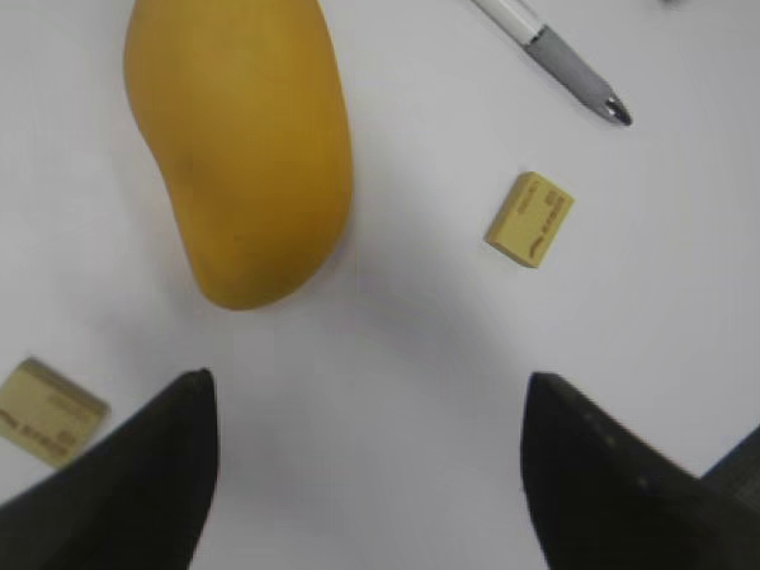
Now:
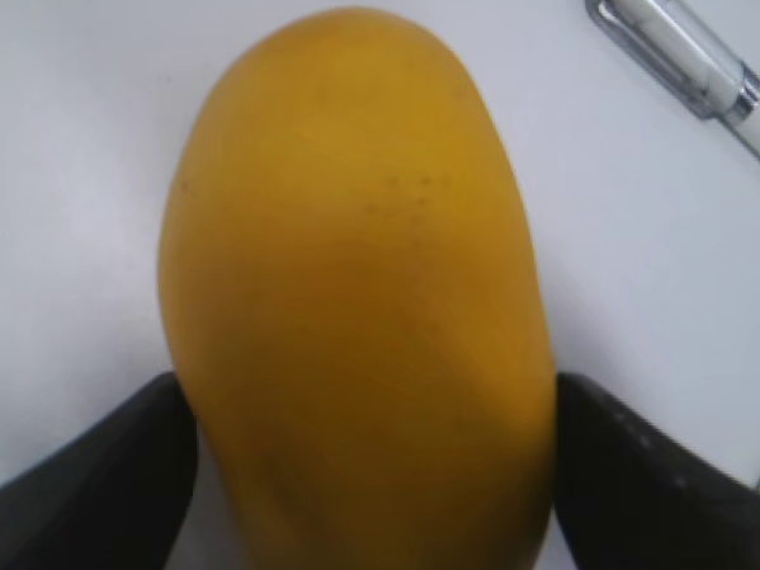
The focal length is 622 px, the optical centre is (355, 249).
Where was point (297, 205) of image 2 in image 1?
[180, 16]
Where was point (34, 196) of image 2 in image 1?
[22, 43]
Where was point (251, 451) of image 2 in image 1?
[168, 158]
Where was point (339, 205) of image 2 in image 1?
[202, 15]
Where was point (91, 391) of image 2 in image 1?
[71, 166]
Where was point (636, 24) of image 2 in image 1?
out of view
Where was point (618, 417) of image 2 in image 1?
on the gripper
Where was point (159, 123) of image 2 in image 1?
out of view
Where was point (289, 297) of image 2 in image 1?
[180, 67]
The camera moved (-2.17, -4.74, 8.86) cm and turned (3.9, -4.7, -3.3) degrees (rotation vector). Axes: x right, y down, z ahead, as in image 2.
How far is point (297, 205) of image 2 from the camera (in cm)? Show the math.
In image 1: (180, 16)
Lens distortion: small
Without the rotation = (180, 16) rotated by (-3.9, 4.7, 3.3) degrees = (249, 59)
Parallax in y = 59 - 205 = -146 px
Pixels from centre = 59 - 249 = -190 px
Depth = (focal length * move down - pixels from centre * move ahead) / parallax = (622 * (-4.74) - (-190) * 8.86) / (-146) = (-2948.28 - (-1683.4)) / (-146) = -1264.88 / (-146) = 8.7 cm
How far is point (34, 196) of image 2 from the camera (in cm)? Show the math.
In image 1: (22, 43)
Lens distortion: small
Without the rotation = (22, 43) rotated by (-3.9, 4.7, 3.3) degrees = (101, 80)
Parallax in y = 80 - 196 = -116 px
Pixels from centre = 80 - 249 = -169 px
Depth = (focal length * move down - pixels from centre * move ahead) / parallax = (622 * (-4.74) - (-169) * 8.86) / (-116) = (-2948.28 - (-1497.34)) / (-116) = -1450.94 / (-116) = 12.5 cm
